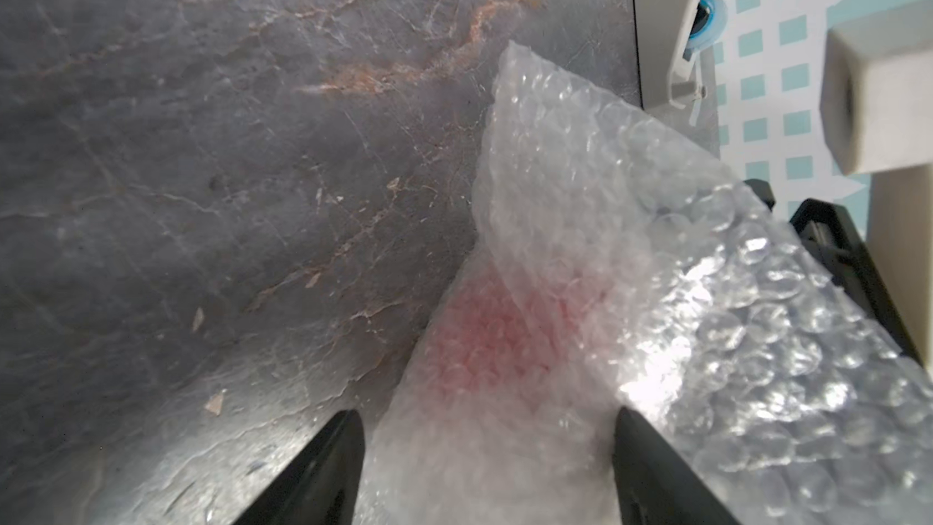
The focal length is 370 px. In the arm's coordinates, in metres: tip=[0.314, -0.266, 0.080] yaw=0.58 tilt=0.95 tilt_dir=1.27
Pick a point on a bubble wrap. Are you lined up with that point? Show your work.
Bubble wrap: at (854, 440)
Going straight down, the gripper lands at: (356, 382)
Offset right in the image ≈ 0.060 m
Offset up in the image ≈ 0.000 m
Image right, in the arm's axes = (cos(yaw), sin(yaw)) = (cos(0.58), sin(0.58)) = (0.836, 0.548)
Image up, in the arm's axes = (-sin(yaw), cos(yaw)) = (-0.548, 0.836)
Move = offset right · image right + offset up · image up = 0.060 · (0.836, 0.548) + 0.000 · (-0.548, 0.836) = (0.050, 0.033) m
New position = tip + move = (0.314, -0.266) + (0.050, 0.033) = (0.364, -0.233) m
Distance to move = √(0.050² + 0.033²) = 0.060 m
Lined up (within 0.02 m)? 0.060 ≥ 0.02, so no
